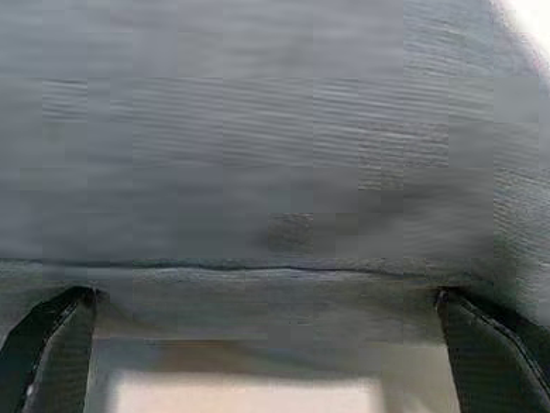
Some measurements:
Query: For this image, determine the depth of the spot at (549, 269). Measure in meters. Format: JSON
Result: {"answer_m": 0.096}
Query: For this image, determine the depth of the spot at (483, 102). Measure in meters. Format: JSON
Result: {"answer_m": 0.092}
Query: For this image, determine the depth of the spot at (525, 186). Measure in meters. Format: JSON
Result: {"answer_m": 0.093}
Query: For this image, determine the depth of the spot at (48, 24). Measure in meters. Format: JSON
Result: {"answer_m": 0.079}
Query: For this image, determine the depth of the spot at (274, 37). Measure in meters. Format: JSON
Result: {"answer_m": 0.085}
Query: For this image, determine the depth of the spot at (356, 109). Measure in meters. Format: JSON
Result: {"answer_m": 0.085}
Query: For the log: distance between the spot at (356, 109) and the spot at (48, 24) (meters)? Format: JSON
Result: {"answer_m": 0.046}
Query: How far is the spot at (525, 186) from the spot at (483, 127) (meters)? Format: JSON
Result: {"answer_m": 0.012}
